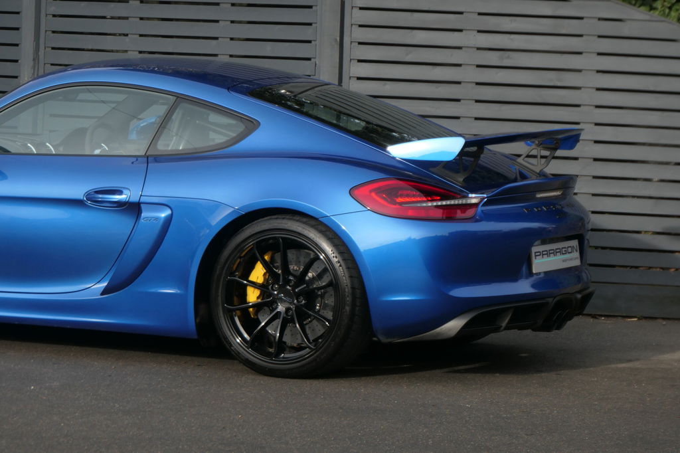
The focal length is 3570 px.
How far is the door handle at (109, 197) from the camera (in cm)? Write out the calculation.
Endpoints: (83, 197), (129, 197)
True size ≈ 19.3 cm
Size in the image = 129 - 83 = 46 px
Depth = focal length · true size / size in the image = 3570 · 19.3 / 46 = 1497.8 cm
